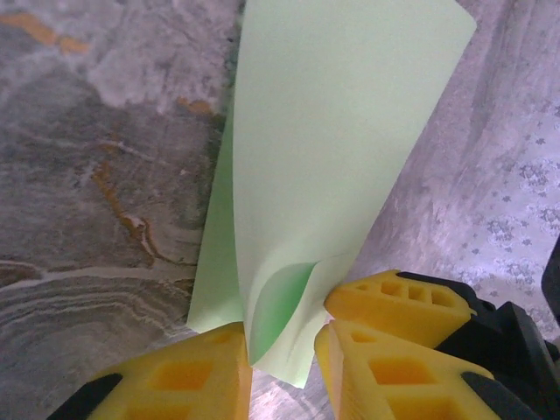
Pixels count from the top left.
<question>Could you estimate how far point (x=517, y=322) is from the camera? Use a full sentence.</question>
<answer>In this image, the depth of point (x=517, y=322) is roughly 0.148 m.</answer>
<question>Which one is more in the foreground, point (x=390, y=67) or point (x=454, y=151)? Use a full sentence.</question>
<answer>Of point (x=390, y=67) and point (x=454, y=151), the lower depth value goes to point (x=390, y=67).</answer>
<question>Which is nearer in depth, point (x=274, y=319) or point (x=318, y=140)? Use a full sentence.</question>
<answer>In the comparison between point (x=274, y=319) and point (x=318, y=140), the closer to the camera is point (x=318, y=140).</answer>
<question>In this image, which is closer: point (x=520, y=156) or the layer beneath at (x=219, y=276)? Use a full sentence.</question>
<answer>Out of point (x=520, y=156) and the layer beneath at (x=219, y=276), closest to the camera is the layer beneath at (x=219, y=276).</answer>
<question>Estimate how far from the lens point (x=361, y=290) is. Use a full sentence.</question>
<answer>From the viewpoint of this photo, point (x=361, y=290) is 0.155 m away.</answer>
